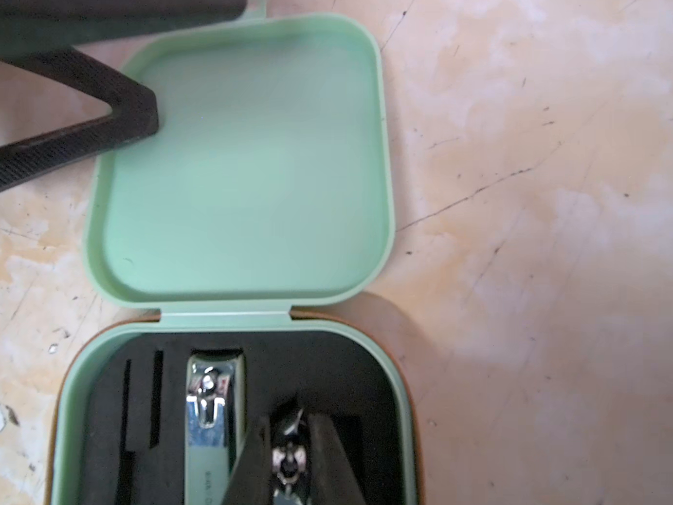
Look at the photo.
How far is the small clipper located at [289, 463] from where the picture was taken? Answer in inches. 3.6 in
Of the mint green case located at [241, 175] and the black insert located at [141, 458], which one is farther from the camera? the mint green case
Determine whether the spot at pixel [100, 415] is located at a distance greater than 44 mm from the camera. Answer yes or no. yes
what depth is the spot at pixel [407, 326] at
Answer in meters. 0.118 m
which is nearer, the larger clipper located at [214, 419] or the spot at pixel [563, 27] the larger clipper located at [214, 419]
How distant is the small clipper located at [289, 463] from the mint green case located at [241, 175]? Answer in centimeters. 9.4 cm
